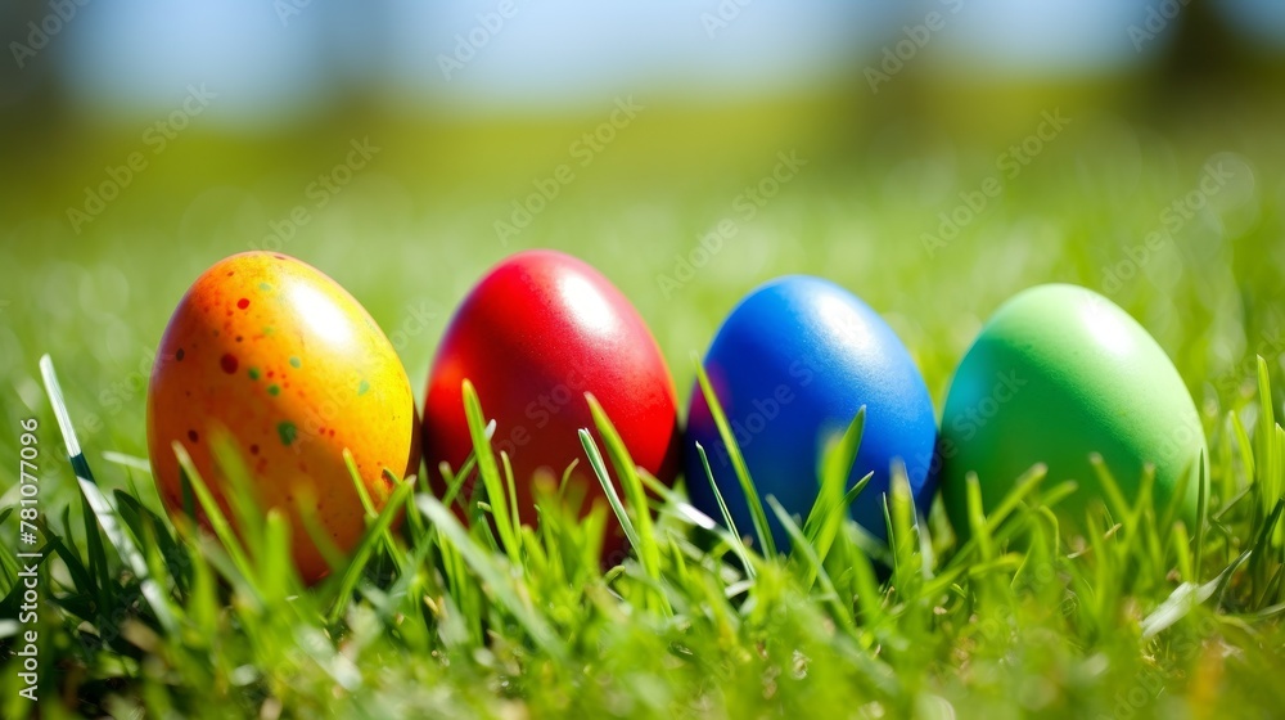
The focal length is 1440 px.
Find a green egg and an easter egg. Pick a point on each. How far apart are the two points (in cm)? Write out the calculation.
Green egg: at (1068, 408), depth ≈ 24.7 cm
Easter egg: at (282, 396), depth ≈ 23.4 cm
Difference in the image plane ≈ 13.2 cm
Depth difference = 24.7 - 23.4 = 1.3 cm
Distance = √(difference in the image plane² + depth difference²) = √(13.2² + 1.3²) = 13.3 cm
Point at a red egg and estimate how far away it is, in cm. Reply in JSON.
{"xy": [550, 377], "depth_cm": 25.0}
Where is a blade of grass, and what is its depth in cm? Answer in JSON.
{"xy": [738, 460], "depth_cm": 23.3}
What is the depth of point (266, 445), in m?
0.23
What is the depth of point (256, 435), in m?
0.23
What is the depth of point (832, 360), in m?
0.25
